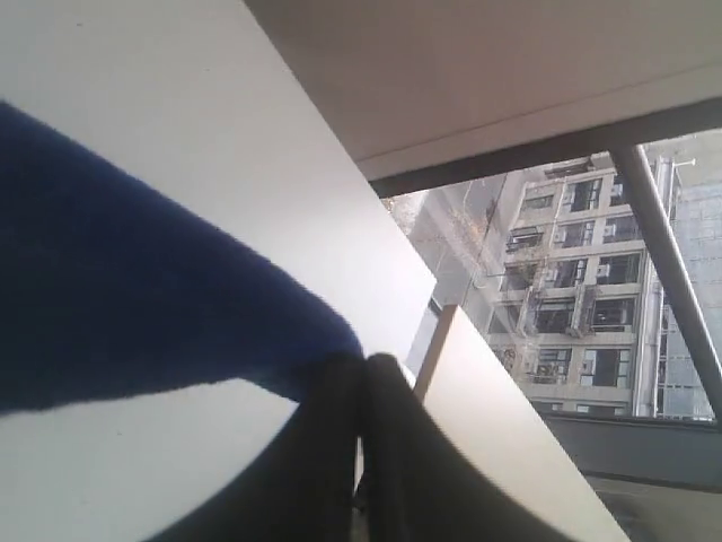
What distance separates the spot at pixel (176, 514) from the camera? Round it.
I'd estimate 17 inches.

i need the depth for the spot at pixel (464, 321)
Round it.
The spot at pixel (464, 321) sits about 33 inches away.

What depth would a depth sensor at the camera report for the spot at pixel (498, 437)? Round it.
It's 34 inches away.

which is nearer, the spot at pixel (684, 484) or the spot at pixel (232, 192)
The spot at pixel (232, 192) is the nearer one.

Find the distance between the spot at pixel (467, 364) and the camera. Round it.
32 inches.

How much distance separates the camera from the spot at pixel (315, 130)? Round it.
I'd estimate 24 inches.

